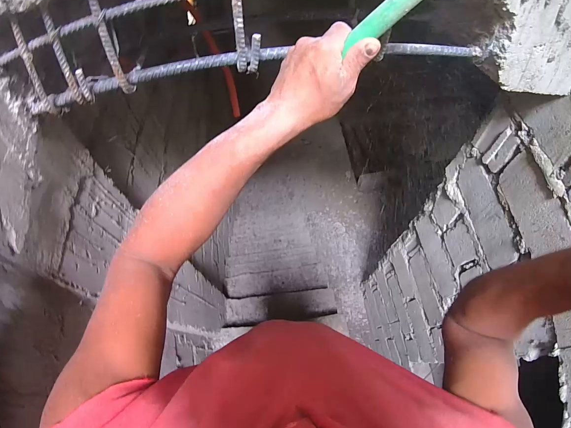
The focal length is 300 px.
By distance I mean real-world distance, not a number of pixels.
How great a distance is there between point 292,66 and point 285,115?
5.7cm

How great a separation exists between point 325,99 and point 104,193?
55.7cm

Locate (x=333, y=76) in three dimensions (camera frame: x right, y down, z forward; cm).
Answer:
(4.8, -13.7, 27.8)

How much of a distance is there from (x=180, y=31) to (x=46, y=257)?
1242mm

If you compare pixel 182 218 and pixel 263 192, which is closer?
pixel 182 218

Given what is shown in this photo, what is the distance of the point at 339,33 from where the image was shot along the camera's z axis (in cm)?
27.3

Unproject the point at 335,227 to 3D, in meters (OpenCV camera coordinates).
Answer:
(0.486, 0.134, 2.912)

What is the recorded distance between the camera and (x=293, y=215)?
293.3 cm

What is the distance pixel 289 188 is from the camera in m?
3.20

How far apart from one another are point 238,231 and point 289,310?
102.4cm

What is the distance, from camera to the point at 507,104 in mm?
621

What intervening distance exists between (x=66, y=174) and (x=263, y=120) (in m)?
0.43

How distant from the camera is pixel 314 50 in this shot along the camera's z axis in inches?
10.81

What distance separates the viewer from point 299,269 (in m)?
2.21

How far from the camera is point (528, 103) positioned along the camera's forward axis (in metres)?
0.54

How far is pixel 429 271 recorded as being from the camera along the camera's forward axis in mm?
1317

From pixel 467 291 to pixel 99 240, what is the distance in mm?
685

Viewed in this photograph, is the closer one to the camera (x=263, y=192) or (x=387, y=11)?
(x=387, y=11)

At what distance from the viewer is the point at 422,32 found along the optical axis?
618 mm

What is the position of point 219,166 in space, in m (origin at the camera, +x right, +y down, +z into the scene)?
(-0.067, -0.048, 0.302)

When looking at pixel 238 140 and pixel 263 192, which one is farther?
pixel 263 192
